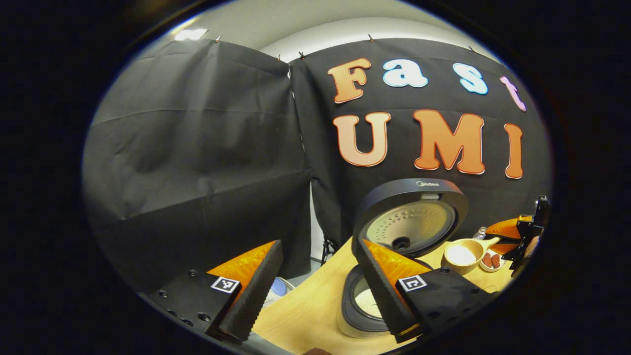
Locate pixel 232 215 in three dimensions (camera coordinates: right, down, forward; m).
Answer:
(-0.373, 0.184, 0.621)

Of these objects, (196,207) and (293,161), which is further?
(293,161)

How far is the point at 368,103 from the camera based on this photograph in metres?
0.741

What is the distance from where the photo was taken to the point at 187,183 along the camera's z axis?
459 millimetres

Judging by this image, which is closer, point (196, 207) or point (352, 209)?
point (196, 207)

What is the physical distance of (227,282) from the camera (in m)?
0.059

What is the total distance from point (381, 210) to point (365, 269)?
0.480 feet

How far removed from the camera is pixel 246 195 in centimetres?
68.9

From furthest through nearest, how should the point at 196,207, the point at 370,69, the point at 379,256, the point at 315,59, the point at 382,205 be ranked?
the point at 315,59 → the point at 370,69 → the point at 196,207 → the point at 382,205 → the point at 379,256

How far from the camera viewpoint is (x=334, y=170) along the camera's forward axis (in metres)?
1.081

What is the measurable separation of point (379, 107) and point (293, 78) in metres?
0.772

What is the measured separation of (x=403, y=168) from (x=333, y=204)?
60.9 centimetres

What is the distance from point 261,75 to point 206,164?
735mm

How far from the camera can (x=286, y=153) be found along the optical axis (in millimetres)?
943

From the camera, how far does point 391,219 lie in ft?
0.880

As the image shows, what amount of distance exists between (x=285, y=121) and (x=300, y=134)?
0.165 meters

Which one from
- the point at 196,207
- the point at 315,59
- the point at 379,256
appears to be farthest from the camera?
the point at 315,59

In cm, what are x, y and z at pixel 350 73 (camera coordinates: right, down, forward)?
(21.9, -74.7, 75.3)

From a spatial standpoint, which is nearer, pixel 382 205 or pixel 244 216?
pixel 382 205

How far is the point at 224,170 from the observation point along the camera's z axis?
602 millimetres

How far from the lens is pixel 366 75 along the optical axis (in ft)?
2.278

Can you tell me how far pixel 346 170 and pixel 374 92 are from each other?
0.566 meters

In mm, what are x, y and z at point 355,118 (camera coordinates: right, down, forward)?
(227, -400, 820)
